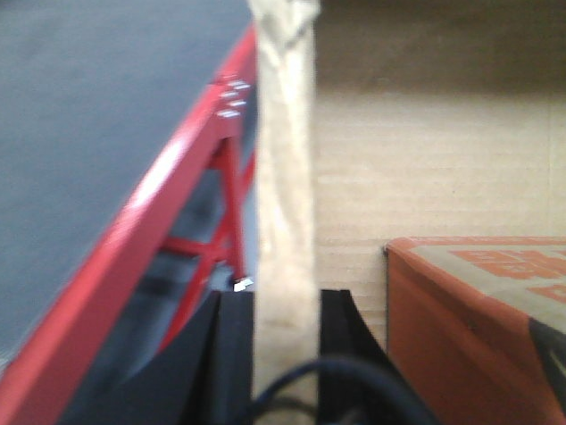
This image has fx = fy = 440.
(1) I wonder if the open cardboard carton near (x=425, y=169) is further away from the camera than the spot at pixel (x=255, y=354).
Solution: Yes.
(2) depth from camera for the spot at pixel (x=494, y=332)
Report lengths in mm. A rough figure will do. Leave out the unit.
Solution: 176
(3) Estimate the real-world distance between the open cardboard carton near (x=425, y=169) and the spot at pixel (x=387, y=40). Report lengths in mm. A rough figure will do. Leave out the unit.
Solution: 78
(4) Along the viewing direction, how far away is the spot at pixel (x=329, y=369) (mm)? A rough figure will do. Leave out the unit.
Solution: 82
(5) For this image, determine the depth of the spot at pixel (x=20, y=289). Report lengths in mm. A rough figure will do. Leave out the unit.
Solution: 483
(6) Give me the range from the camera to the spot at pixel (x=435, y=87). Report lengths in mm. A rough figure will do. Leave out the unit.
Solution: 259
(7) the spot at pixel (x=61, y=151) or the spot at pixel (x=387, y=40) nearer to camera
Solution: spot at pixel (x=387, y=40)
